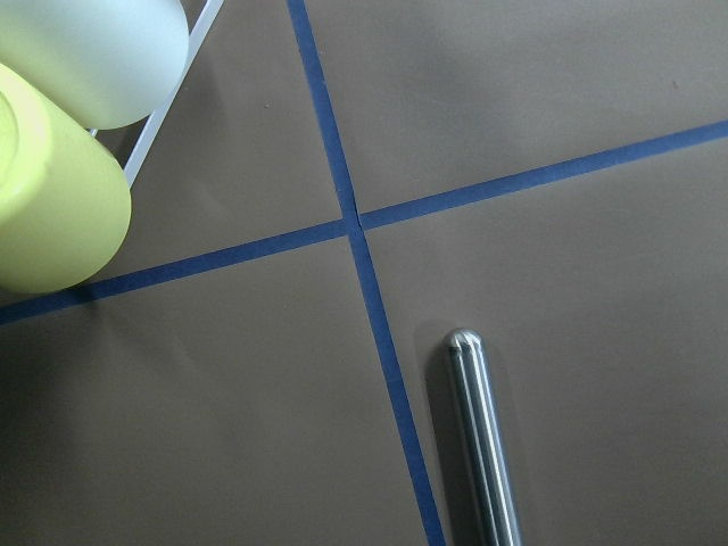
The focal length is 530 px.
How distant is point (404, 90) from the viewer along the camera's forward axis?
1.007 ft

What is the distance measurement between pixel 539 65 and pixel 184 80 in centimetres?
20.6

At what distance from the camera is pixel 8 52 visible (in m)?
0.169

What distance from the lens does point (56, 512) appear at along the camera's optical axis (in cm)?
30.0

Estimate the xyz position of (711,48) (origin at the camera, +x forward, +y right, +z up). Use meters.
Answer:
(0.312, 0.206, 0.135)

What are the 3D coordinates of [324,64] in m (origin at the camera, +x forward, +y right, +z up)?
(0.306, -0.023, 0.123)

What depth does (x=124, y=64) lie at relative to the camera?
0.650 feet

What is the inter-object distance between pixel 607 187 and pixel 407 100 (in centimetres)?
12.8

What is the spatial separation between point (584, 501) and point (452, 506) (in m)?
0.077

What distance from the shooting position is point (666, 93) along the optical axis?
31.1 centimetres

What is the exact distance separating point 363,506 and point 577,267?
0.186 m

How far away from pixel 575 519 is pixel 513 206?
0.186m

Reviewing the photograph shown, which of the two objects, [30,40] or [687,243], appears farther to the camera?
[687,243]

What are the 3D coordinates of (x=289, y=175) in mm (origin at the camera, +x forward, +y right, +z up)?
(305, -43, 58)

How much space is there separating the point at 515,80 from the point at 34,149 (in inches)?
9.98

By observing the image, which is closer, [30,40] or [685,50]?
[30,40]

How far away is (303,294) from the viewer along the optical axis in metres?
0.305

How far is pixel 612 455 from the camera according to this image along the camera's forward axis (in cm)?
30.9

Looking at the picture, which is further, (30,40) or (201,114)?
(201,114)

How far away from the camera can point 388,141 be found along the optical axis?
30.7cm

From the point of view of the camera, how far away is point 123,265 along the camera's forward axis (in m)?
0.302
